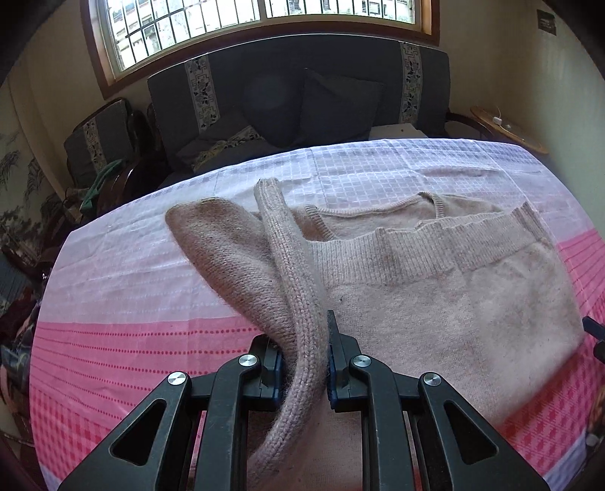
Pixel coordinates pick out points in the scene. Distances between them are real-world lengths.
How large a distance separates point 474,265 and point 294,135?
3.190ft

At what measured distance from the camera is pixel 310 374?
0.261 ft

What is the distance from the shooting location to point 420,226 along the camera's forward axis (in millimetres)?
235

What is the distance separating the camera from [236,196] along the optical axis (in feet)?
1.00

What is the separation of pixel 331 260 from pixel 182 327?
163 mm

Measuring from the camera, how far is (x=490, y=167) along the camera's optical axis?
323 mm

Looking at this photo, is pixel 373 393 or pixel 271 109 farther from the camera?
pixel 271 109

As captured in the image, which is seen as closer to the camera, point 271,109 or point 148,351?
point 148,351

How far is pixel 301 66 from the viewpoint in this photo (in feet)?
2.48

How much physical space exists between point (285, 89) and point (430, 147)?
0.77 m

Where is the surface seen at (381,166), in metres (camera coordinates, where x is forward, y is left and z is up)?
(0.326, -0.121, 0.137)

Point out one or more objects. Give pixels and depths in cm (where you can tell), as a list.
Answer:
- small round wooden side table (507, 127)
- dark sofa (303, 98): 84.3 cm
- beige knit sweater (446, 298): 17.8 cm

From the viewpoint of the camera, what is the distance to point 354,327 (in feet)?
0.56

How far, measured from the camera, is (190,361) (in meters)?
0.18

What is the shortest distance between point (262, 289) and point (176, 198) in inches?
12.38

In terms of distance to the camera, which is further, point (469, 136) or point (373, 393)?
point (469, 136)

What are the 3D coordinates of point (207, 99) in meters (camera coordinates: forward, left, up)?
(0.827, 0.440, 0.716)

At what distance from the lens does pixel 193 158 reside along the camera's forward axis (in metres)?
0.91
